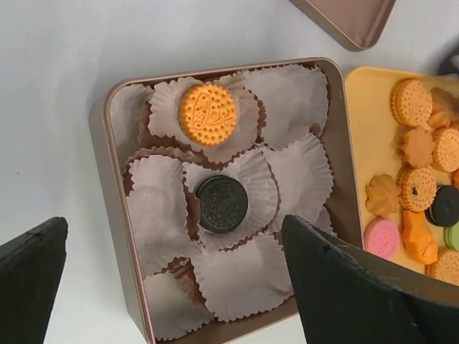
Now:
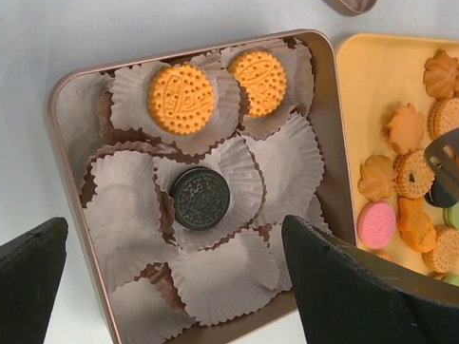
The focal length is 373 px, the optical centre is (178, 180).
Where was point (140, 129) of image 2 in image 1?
[173, 137]
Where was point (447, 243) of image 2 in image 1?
[448, 264]
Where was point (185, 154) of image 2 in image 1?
[211, 161]
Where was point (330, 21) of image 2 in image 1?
[339, 55]
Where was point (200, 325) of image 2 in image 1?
[218, 320]
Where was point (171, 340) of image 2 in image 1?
[191, 333]
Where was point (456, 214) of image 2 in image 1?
[456, 235]
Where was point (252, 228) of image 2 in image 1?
[267, 232]
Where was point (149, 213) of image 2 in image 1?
[175, 214]
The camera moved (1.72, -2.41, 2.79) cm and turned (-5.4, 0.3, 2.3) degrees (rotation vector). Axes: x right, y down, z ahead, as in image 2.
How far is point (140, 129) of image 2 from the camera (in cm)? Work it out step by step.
Match in image 1: (173, 137)
Lens distortion: small
Without the rotation = (173, 137) rotated by (5.4, -0.3, -2.3) degrees = (168, 101)
Disparity in x = 168 - 140 = 28 px
Pixels from centre = 168 - 178 = -10 px
Depth = (focal length * move right - pixels from centre * move ahead) / disparity = (373 * 1.72 - (-10) * 2.79) / 28 = (641.56 - (-27.9)) / 28 = 669.46 / 28 = 23.9 cm
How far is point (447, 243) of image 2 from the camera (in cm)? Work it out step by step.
Match in image 1: (448, 264)
Lens distortion: small
Without the rotation = (448, 264) rotated by (5.4, -0.3, -2.3) degrees = (443, 217)
Disparity in y = 217 - 243 = -26 px
Pixels from centre = 217 - 180 = 37 px
Depth = (focal length * move down - pixels from centre * move ahead) / disparity = (373 * (-2.41) - 37 * 2.79) / (-26) = (-898.93 - 103.23) / (-26) = -1002.16 / (-26) = 38.5 cm
